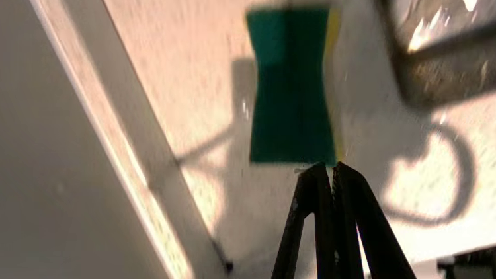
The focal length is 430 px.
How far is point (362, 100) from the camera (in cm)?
27.3
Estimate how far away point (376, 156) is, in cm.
28.3
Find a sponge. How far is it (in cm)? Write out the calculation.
Location: (291, 32)
Edges: (292, 8), (294, 162)
Span in the image = √((294 − 292)² + (162 − 8)²) = 154 px
Physical span ≈ 9.0 cm
Depth = focal length × physical span / span in the image = 430 × 9.0 / 154 = 25.1 cm
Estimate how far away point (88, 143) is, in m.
0.249
